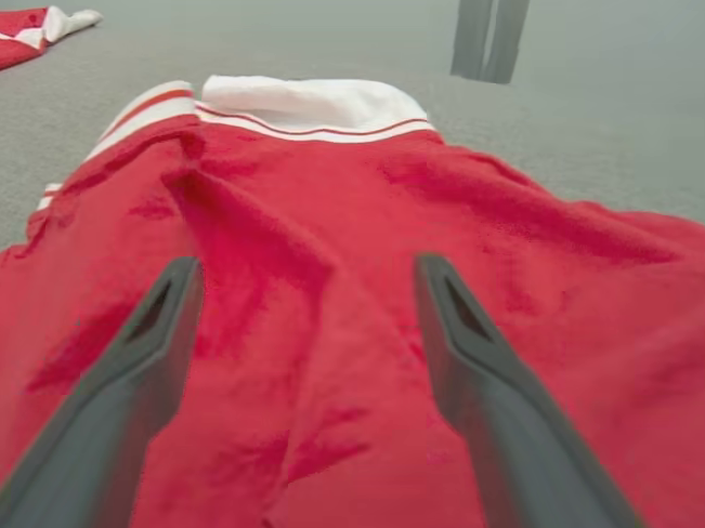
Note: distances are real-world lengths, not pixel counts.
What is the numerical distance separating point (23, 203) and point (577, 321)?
26.1 centimetres

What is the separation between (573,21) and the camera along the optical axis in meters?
0.600

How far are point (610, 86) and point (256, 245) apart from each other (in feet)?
1.846

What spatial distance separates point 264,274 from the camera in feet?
0.694

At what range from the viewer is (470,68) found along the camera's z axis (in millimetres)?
678

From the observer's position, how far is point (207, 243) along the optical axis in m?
0.226

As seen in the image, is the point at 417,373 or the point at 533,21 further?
the point at 533,21

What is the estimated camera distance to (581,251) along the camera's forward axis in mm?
219

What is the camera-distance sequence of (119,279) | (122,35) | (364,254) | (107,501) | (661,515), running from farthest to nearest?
(122,35), (364,254), (119,279), (661,515), (107,501)

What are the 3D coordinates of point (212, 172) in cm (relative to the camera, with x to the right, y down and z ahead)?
(-7.3, -4.8, 27.0)

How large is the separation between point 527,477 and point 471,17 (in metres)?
0.666

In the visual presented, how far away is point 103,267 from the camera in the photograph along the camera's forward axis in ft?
0.571

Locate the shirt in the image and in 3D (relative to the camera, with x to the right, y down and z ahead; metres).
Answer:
(563, 317), at (0.072, 0.018, 0.194)

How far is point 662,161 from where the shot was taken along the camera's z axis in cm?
30.1

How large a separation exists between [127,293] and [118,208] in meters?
0.033

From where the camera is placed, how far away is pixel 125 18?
82.3 cm

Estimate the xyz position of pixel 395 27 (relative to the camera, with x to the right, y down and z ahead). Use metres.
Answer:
(0.056, -0.304, 0.677)

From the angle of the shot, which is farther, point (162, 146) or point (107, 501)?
point (162, 146)
